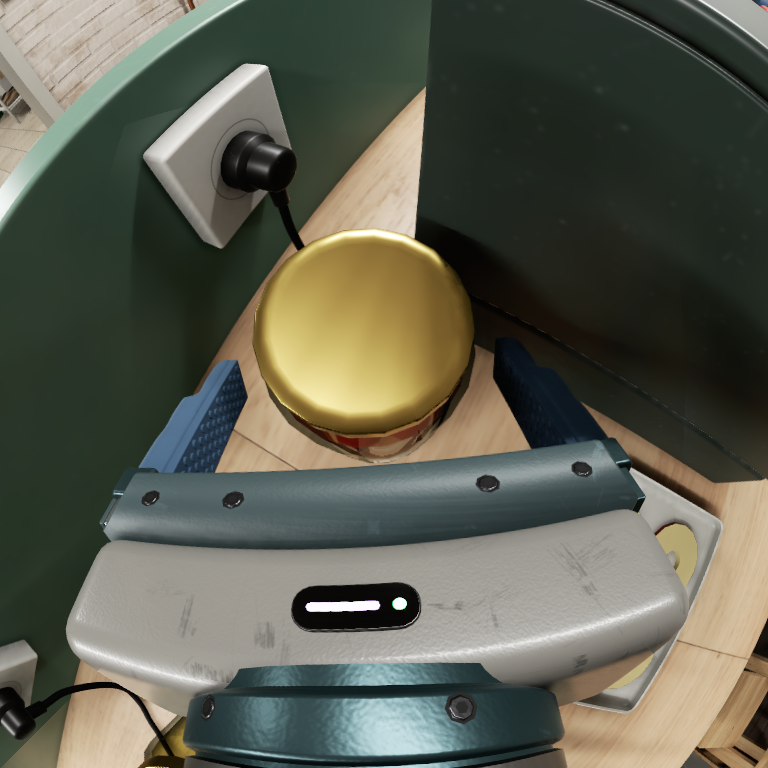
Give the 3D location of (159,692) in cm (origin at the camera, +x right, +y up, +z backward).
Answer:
(-3.9, -5.4, -4.3)

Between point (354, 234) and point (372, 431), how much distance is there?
0.258 feet

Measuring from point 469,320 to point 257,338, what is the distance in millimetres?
78

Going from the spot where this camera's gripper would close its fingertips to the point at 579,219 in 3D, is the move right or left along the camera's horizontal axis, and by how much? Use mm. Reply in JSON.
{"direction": "right", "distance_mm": 85}

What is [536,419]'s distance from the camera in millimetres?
117

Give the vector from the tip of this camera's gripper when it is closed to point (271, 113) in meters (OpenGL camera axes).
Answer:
(-0.059, 0.152, -0.017)

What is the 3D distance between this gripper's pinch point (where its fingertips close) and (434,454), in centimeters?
14.0

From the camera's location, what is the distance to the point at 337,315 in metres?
0.138

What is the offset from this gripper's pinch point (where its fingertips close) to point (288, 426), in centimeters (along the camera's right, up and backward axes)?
(-6.6, -4.0, -12.6)

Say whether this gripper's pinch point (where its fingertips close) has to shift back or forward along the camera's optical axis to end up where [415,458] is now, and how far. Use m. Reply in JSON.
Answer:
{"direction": "forward", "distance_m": 0.118}

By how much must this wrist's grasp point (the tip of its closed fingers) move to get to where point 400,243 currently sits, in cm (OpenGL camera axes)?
(1.4, 4.8, 1.9)

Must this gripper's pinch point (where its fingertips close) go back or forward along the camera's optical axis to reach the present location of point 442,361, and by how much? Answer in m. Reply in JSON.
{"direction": "back", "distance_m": 0.030}

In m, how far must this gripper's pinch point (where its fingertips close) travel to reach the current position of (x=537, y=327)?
0.120

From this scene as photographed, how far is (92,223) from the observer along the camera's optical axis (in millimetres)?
135

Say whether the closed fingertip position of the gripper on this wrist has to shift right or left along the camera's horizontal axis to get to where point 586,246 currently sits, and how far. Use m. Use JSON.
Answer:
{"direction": "right", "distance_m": 0.093}

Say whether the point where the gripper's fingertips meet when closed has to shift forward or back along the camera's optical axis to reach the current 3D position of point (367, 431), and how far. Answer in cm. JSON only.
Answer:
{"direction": "back", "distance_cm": 3.5}

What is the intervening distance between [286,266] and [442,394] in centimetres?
7.8

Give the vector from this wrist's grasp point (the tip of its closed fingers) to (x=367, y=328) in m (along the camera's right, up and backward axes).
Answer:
(0.001, 0.013, 0.027)

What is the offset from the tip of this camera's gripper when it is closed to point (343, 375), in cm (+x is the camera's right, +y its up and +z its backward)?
(-0.7, -0.4, 3.1)

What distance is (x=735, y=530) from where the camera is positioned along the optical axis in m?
0.253
